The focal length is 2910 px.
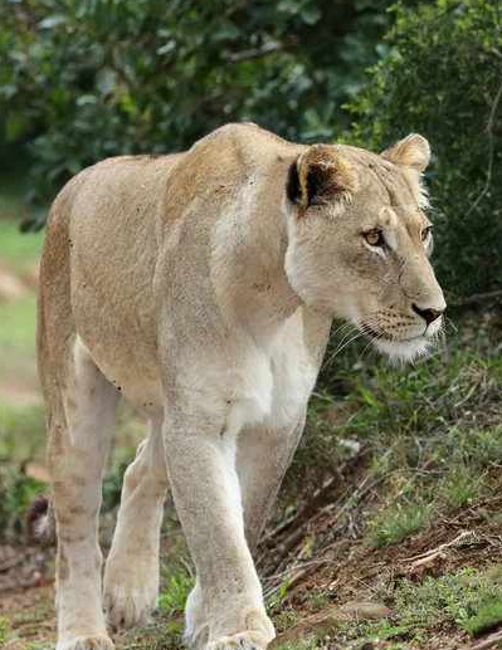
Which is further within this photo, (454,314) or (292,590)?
(454,314)

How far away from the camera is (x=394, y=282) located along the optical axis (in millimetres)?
8710

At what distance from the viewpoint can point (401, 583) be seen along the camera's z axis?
9204 mm

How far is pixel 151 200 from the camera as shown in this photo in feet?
34.2

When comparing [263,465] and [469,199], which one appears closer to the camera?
[263,465]

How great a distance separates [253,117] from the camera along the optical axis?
1595 cm

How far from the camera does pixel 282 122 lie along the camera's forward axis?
51.5ft

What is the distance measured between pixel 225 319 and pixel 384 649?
1.74 metres

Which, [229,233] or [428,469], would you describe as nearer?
[229,233]

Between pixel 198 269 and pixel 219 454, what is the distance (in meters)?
0.62

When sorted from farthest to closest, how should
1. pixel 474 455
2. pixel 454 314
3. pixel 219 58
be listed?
pixel 219 58 > pixel 454 314 > pixel 474 455

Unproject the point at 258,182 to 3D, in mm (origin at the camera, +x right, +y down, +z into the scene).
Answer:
(24, -450, 9206)

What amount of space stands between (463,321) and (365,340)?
0.48 metres

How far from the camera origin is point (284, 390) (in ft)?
31.0

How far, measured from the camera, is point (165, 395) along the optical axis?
941 cm

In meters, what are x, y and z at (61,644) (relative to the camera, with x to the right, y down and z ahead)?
(-0.71, 1.19, 10.80)

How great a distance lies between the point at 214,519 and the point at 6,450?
1067cm

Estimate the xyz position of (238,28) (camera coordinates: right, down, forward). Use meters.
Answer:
(-0.07, -1.62, 15.88)

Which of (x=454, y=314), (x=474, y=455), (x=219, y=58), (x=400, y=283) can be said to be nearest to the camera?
(x=400, y=283)

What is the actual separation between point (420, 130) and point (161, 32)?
319 cm

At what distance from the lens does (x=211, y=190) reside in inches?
373

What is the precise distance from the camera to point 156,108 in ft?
53.8

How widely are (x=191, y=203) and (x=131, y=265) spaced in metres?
0.86
